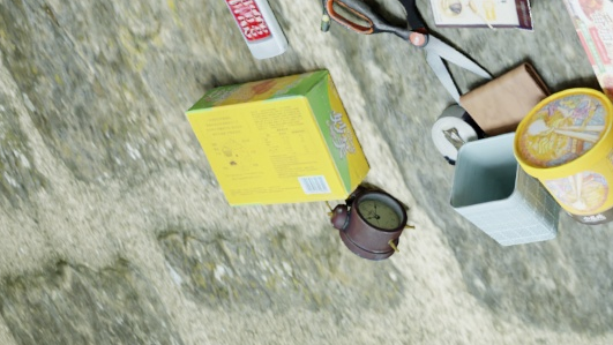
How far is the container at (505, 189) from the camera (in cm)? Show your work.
Endpoints: (505, 133), (505, 246)
Physical span: about 13.2 cm
Span in pixels = 246 - 133 = 113 px
Focal length: about 1060 px
Depth = focal length * physical span / span in pixels = 1060 * 13.2 / 113 = 123.8 cm
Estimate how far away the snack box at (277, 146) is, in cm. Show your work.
Endpoints: (196, 136), (357, 136)
Physical span: about 21.4 cm
Span in pixels = 357 - 196 = 161 px
Depth = focal length * physical span / span in pixels = 1060 * 21.4 / 161 = 140.9 cm
